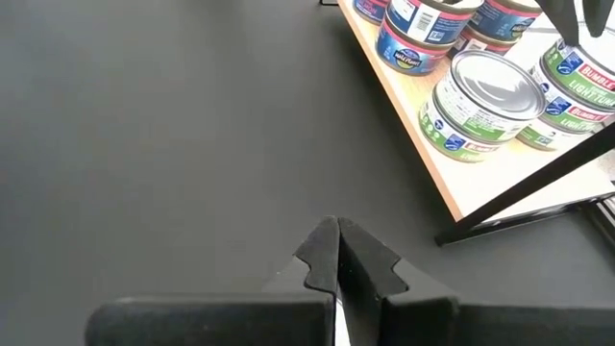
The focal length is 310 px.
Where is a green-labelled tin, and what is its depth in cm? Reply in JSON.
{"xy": [464, 149], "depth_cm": 28.0}
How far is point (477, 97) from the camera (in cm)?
24.7
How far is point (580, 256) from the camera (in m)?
0.327
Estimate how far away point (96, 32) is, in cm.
35.1
